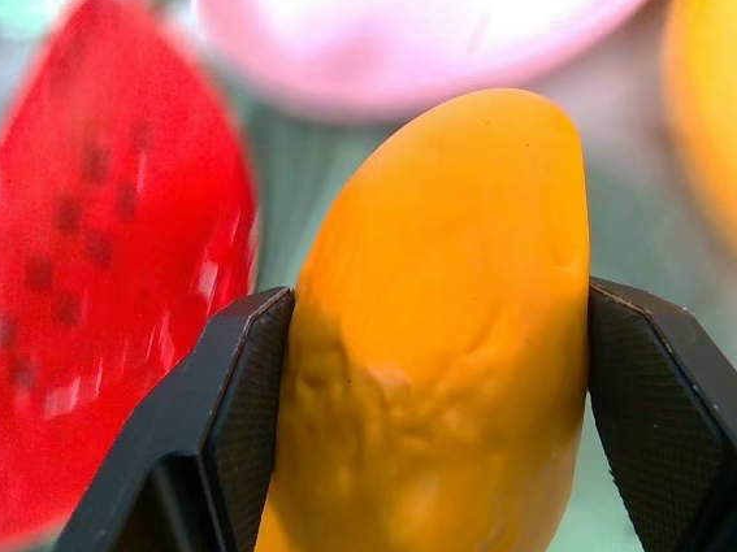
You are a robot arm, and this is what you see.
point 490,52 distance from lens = 16.3 centimetres
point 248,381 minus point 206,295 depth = -9.0 centimetres
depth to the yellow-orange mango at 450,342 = 7.4 centimetres
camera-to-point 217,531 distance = 6.3 centimetres
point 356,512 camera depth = 7.4 centimetres
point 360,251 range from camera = 8.3 centimetres
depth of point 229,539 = 6.4 centimetres
